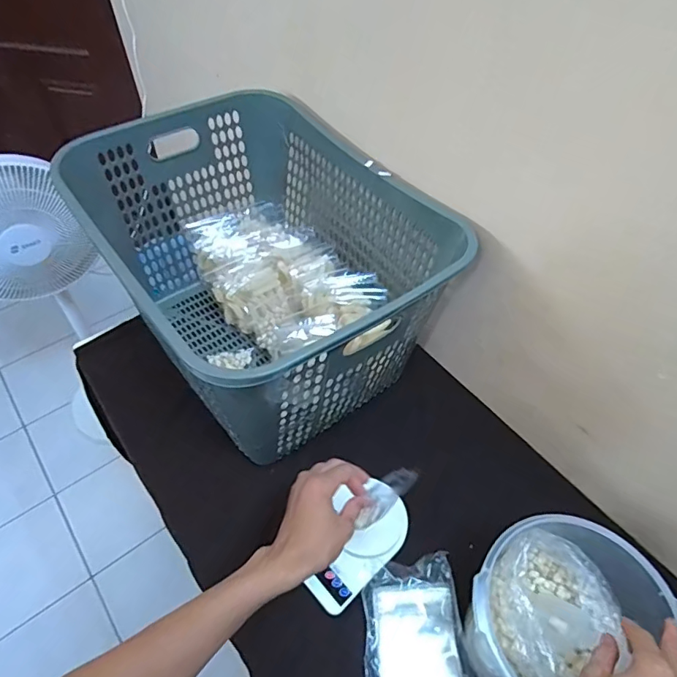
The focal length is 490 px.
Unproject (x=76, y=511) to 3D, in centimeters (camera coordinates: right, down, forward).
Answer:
(-82.0, 54.1, 152.8)

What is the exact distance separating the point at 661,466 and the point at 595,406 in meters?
0.104

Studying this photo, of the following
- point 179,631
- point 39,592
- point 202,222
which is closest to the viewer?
point 179,631

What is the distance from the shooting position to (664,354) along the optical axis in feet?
1.824

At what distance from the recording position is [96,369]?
0.941m

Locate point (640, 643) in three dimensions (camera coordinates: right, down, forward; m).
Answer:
(0.263, 0.266, 0.425)

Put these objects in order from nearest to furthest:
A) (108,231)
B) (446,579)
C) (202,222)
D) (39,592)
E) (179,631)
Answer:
(179,631) < (446,579) < (108,231) < (202,222) < (39,592)

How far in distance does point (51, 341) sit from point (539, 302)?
1868mm

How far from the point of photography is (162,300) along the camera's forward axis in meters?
1.032

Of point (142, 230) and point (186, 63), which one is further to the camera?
point (186, 63)

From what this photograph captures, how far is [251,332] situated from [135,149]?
0.380 metres

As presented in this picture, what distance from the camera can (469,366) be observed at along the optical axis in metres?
0.830

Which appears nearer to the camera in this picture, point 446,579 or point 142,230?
point 446,579

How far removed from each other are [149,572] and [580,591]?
4.216 feet

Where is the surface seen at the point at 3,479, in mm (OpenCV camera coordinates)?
(-1166, 490, 1699)

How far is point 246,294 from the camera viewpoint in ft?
2.985

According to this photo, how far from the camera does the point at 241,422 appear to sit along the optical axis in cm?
65.9

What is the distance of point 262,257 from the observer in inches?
37.57

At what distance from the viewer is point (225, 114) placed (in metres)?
0.896

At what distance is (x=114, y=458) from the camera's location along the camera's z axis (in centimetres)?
163.0

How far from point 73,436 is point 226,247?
1197 millimetres

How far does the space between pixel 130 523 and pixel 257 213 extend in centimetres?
107.1

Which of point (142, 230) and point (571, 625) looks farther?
point (142, 230)
